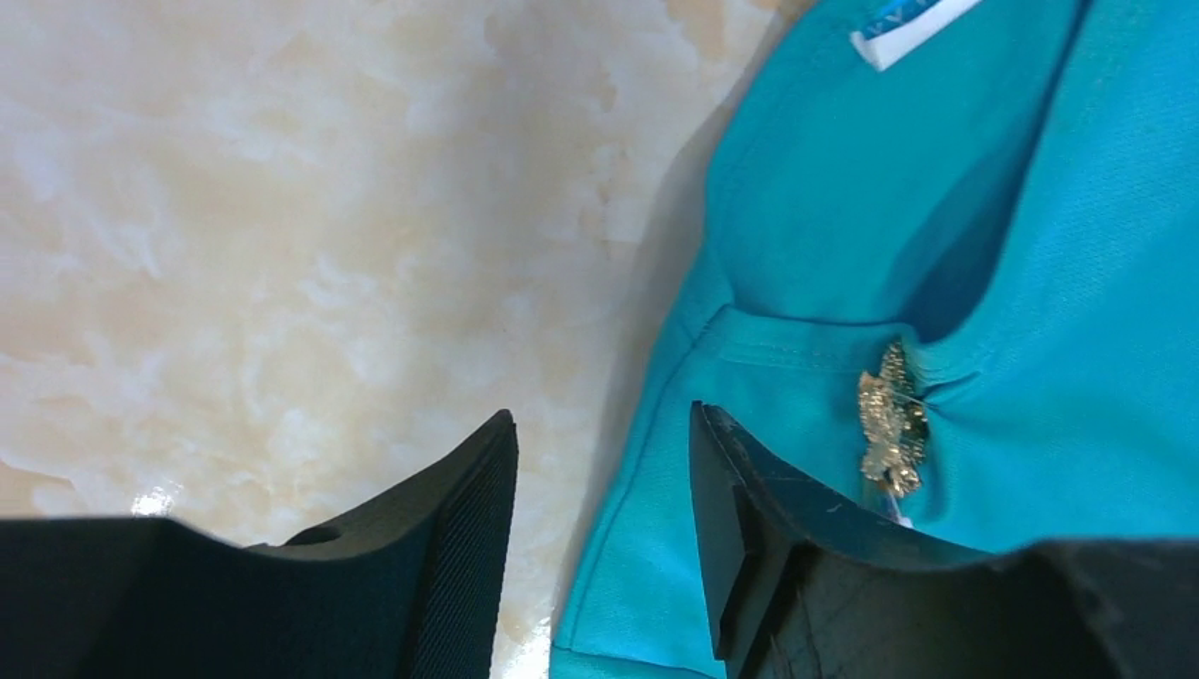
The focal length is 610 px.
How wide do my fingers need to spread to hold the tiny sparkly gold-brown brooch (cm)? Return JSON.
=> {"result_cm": 1.8}
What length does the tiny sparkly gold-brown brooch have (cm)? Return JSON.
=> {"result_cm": 4.4}
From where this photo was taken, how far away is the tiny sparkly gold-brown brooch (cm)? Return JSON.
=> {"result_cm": 17.3}
